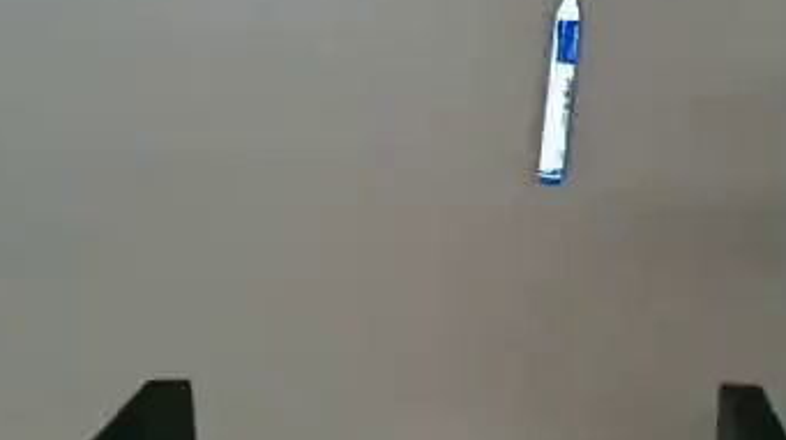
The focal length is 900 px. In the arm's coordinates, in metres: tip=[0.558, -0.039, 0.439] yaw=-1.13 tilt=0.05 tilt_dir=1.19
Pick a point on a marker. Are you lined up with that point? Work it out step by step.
Marker: at (568, 14)
Where the gripper would land: (529, 122)
Offset right in the picture: about 0.026 m
Offset up in the picture: about 0.071 m
Picture right, in the arm's axes = (cos(yaw), sin(yaw)) = (cos(-1.13), sin(-1.13)) = (0.427, -0.904)
Picture up, in the arm's axes = (-sin(yaw), cos(yaw)) = (0.904, 0.427)
Move = offset right * picture right + offset up * picture up = 0.026 * (0.427, -0.904) + 0.071 * (0.904, 0.427) = (0.075, 0.007) m
Goal = tip + move = (0.558, -0.039) + (0.075, 0.007) = (0.633, -0.032) m
Distance to move = sqrt(0.075^2 + 0.007^2) = 0.075 m
Lined up (within 0.02 m)? 0.075 >= 0.02, so no
